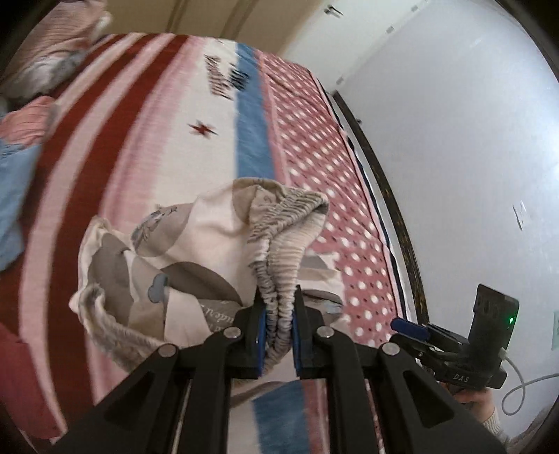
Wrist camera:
The spot at (356,116) sits 200 cm from the camera.
Along the camera's viewing axis, the pants near (182,251) is 13 cm out.
The Euclidean distance from the spot at (427,144) to the pants near (182,251) measures 192 cm.
